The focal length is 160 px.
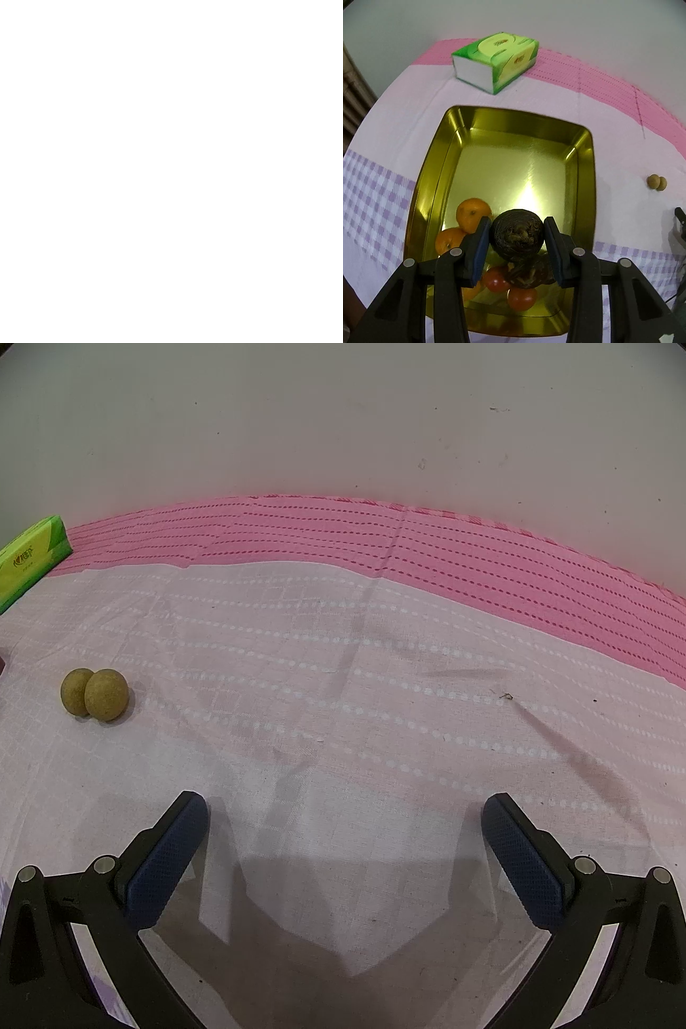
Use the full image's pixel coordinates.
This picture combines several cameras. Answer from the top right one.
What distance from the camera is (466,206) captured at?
15.4 cm

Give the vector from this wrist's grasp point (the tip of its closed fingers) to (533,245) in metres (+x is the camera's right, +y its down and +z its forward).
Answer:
(0.011, 0.010, -0.025)

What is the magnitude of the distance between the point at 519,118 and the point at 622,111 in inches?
9.18

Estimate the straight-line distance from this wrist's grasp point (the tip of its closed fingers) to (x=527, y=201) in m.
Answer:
0.061

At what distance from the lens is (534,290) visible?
135mm

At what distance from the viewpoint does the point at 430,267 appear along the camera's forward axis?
0.209 feet

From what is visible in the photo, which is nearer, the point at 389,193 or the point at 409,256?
the point at 409,256

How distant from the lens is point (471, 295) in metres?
0.124

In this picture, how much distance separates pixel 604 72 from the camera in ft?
1.008

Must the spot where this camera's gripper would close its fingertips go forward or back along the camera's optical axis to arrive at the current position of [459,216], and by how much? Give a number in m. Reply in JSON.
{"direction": "forward", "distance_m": 0.023}

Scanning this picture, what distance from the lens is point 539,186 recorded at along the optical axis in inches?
7.69

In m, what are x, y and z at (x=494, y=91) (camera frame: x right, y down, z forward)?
(-0.032, -0.131, 0.242)

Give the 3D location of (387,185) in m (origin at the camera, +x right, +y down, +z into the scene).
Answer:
(-0.184, 0.017, 0.183)

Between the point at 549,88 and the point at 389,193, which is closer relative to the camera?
the point at 389,193

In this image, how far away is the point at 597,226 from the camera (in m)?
0.183

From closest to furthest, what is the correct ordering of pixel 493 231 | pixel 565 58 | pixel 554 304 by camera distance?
1. pixel 493 231
2. pixel 554 304
3. pixel 565 58

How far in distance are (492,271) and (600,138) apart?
0.239 meters

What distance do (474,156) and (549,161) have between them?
96 millimetres

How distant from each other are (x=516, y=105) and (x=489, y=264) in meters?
0.226

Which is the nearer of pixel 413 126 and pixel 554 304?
pixel 554 304

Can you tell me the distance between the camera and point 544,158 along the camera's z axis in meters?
0.208

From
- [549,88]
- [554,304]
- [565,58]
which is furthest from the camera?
[565,58]

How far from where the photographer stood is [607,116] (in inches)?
9.88

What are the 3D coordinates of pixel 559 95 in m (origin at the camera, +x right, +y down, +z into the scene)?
(0.079, -0.136, 0.259)

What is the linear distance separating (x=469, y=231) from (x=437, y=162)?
0.086 metres

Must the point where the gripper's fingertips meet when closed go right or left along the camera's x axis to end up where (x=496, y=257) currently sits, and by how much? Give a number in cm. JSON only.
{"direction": "left", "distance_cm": 2.3}

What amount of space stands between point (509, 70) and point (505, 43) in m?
0.052
